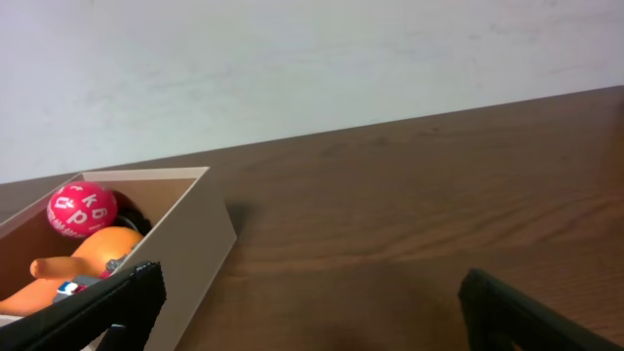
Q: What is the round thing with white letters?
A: A pinkish-red ball
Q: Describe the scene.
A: An open box holding a few colorful items, including a pinkish-red ball with white letters and something orange, sits at the left on a brown wood-look surface. The rest of the surface is mostly bare, with a pale wall behind it. Two dark gripper fingers reach in from the bottom corners.
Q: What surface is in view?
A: A dark brown wood-look surface
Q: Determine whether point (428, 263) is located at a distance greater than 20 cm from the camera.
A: Yep.
